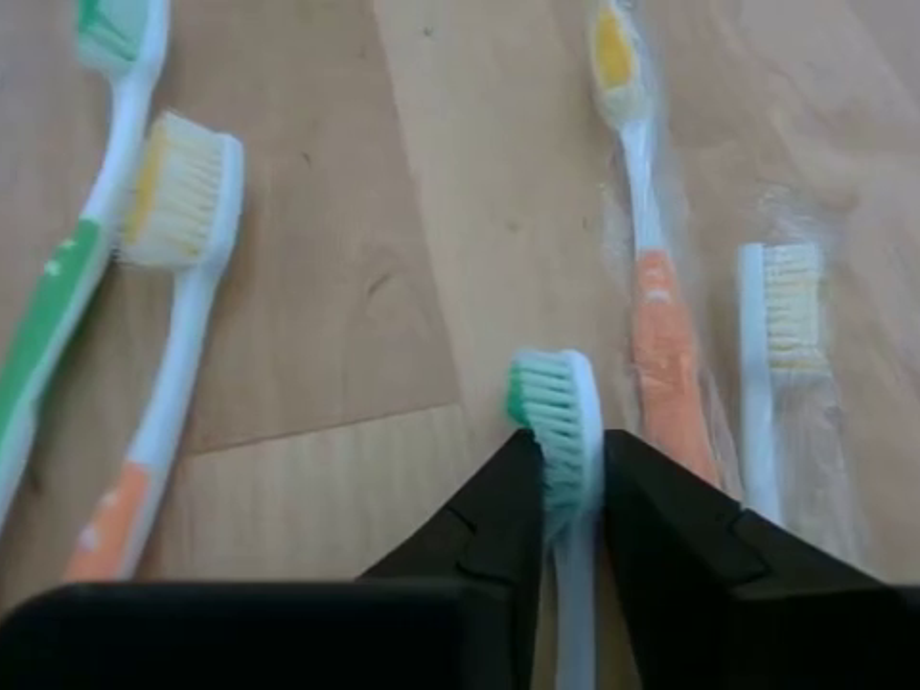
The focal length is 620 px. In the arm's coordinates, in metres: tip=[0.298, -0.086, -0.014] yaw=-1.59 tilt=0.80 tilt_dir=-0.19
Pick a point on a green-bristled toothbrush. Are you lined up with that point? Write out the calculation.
Green-bristled toothbrush: pixel (556, 411)
Where the gripper would land if lowered vertically: (567, 452)
Offset right in the image ≈ -0.002 m
Offset up in the image ≈ 0.008 m
Image right, in the arm's axes = (cos(yaw), sin(yaw)) = (cos(-1.59), sin(-1.59)) = (-0.019, -1.000)
Image up, in the arm's axes = (-sin(yaw), cos(yaw)) = (1.000, -0.019)
Move = offset right × image right + offset up × image up = -0.002 × (-0.019, -1.000) + 0.008 × (1.000, -0.019) = (0.008, 0.002) m
Target = tip + move = (0.298, -0.086) + (0.008, 0.002) = (0.306, -0.084) m
Length of the move = √(0.008² + 0.002²) = 0.008 m
Lined up (within 0.02 m)? 0.008 < 0.02, so yes
